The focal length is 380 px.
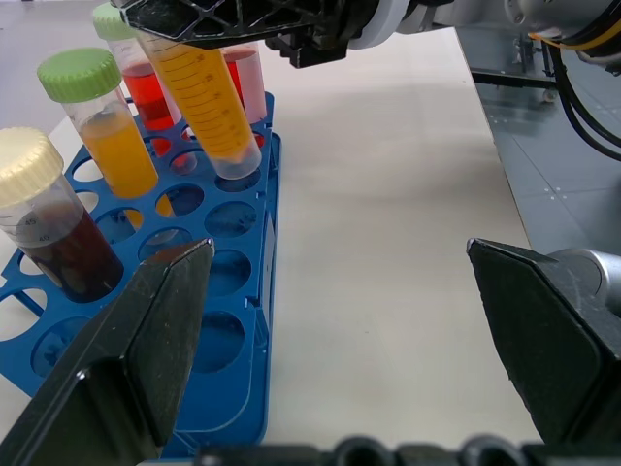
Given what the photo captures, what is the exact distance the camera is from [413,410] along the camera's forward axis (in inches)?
7.11

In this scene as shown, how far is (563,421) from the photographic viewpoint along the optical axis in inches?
2.67

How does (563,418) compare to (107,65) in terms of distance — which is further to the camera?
(107,65)

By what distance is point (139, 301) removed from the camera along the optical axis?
0.067 metres

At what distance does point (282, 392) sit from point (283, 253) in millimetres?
89

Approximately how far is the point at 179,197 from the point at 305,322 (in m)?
0.105

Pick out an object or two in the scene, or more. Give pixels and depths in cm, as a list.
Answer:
- yellow tube (206, 102): 17.6 cm

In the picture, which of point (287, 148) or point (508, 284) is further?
point (287, 148)

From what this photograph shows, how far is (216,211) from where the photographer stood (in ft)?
0.701

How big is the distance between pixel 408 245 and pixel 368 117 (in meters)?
0.150

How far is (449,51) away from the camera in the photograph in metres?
0.431

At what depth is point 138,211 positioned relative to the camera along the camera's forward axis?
0.693ft

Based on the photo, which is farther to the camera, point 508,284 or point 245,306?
point 245,306

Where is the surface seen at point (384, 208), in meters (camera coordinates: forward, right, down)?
(0.271, 0.052, -0.019)

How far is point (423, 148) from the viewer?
12.39 inches

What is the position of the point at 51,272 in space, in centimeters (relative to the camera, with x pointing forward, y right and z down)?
(15.6, -10.6, 1.5)

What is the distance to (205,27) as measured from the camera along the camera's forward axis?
5.00 inches

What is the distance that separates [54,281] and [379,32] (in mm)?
176
